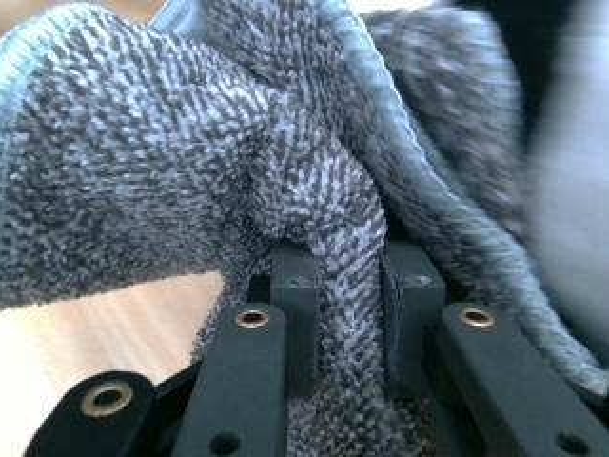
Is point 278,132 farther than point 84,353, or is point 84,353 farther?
point 84,353

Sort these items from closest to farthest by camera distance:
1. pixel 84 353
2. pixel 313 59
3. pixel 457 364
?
pixel 457 364 → pixel 313 59 → pixel 84 353

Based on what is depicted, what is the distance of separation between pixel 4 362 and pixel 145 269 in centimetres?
9.2

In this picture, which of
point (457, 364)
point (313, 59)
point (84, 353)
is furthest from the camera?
point (84, 353)

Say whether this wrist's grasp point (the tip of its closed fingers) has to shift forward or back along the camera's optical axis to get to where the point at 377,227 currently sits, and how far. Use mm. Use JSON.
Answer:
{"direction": "back", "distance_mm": 28}

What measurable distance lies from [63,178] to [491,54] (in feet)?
0.273

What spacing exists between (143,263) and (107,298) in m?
0.072

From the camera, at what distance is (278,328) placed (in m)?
0.067

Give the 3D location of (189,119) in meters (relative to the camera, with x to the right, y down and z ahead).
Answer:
(-0.022, -0.021, 0.079)

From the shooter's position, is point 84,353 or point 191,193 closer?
point 191,193

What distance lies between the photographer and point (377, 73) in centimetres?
7.8

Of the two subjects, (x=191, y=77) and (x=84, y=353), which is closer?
(x=191, y=77)

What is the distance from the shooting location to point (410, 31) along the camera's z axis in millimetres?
82

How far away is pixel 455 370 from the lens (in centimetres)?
6.3

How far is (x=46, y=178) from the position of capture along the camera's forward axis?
0.075 m

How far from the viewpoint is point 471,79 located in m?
0.079

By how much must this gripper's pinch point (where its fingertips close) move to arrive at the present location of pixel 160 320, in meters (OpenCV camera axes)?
(-0.060, 0.026, 0.034)

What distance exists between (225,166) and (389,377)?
52 millimetres

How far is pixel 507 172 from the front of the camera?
0.274ft

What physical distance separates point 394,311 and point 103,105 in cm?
6.5

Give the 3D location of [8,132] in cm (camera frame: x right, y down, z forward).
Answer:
(-5.1, -1.7, 7.1)

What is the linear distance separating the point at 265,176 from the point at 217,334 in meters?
0.033

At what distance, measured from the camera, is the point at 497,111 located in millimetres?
80

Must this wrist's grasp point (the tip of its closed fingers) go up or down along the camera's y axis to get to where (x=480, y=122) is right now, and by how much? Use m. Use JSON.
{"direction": "up", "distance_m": 0.027}

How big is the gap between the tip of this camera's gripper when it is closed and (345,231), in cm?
3.0

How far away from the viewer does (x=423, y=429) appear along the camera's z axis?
82 millimetres

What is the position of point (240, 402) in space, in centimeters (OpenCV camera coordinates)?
(-0.8, 2.2, 5.3)
